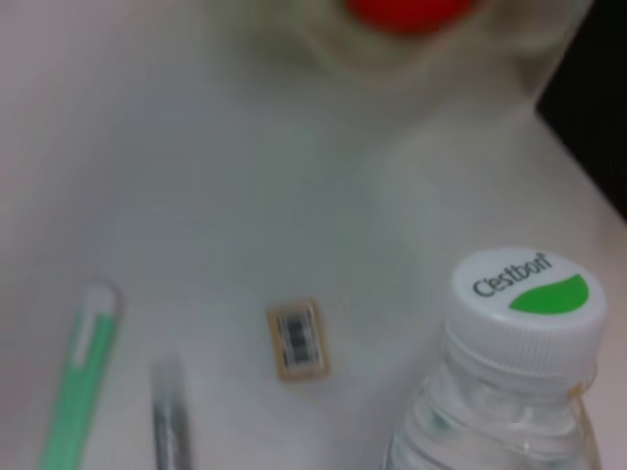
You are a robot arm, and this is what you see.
Query: What's the minimum gripper opening that fits around the eraser? I need it in millimeters.
Result: 23
Query: Looking at this picture, how long is the eraser? I need it in millimeters.
Result: 34
